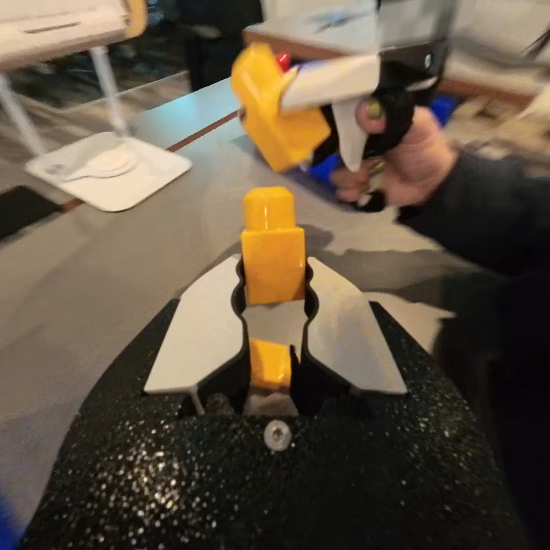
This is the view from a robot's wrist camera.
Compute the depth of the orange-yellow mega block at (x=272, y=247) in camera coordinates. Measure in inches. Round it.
4
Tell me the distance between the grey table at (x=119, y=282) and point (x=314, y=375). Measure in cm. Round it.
28
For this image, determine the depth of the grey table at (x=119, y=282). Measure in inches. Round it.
11
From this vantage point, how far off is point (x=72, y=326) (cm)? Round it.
24
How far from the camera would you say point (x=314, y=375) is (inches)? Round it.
3
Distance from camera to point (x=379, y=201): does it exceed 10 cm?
Yes
